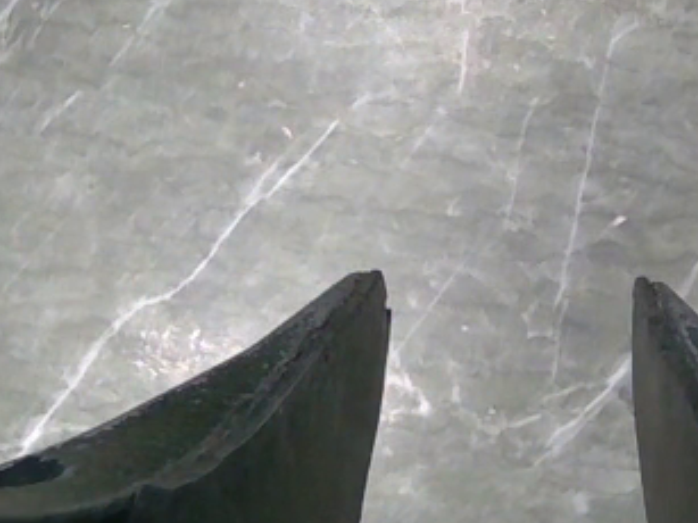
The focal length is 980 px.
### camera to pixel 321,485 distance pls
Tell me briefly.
Somewhere near 10.9 cm.

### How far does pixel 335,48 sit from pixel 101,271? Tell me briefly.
I get 11.1 cm.

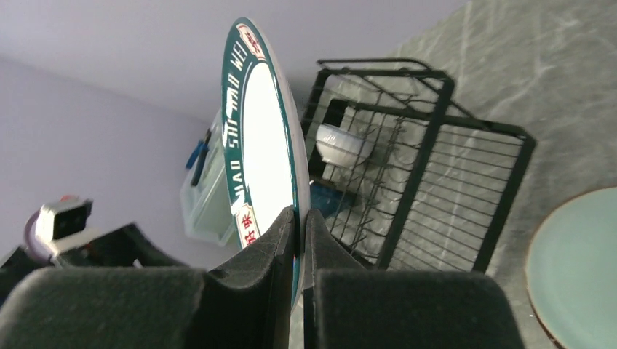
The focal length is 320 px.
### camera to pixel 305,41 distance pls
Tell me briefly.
Somewhere near 69.2 cm.

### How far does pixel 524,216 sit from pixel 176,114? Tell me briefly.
I get 94.6 cm.

